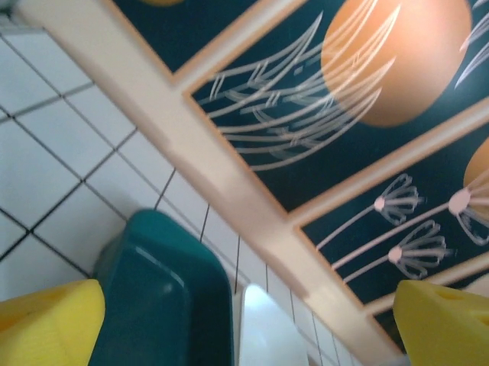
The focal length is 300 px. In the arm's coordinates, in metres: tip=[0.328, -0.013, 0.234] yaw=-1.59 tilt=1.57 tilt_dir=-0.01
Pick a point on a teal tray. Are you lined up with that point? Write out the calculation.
Teal tray: at (161, 298)
Going straight down, the gripper lands: below the image
Error right in the image ≈ 0.107 m
Error up in the image ≈ 0.196 m
Image right, in the arm's axes = (cos(yaw), sin(yaw)) = (cos(-1.59), sin(-1.59)) = (-0.019, -1.000)
Image up, in the arm's axes = (-sin(yaw), cos(yaw)) = (1.000, -0.019)
Move = error right * image right + error up * image up = 0.107 * (-0.019, -1.000) + 0.196 * (1.000, -0.019) = (0.194, -0.111) m
Goal = tip + move = (0.328, -0.013) + (0.194, -0.111) = (0.522, -0.124) m
Distance to move = sqrt(0.194^2 + (-0.111)^2) = 0.224 m
Lined up (within 0.02 m)? 0.224 >= 0.02, so no
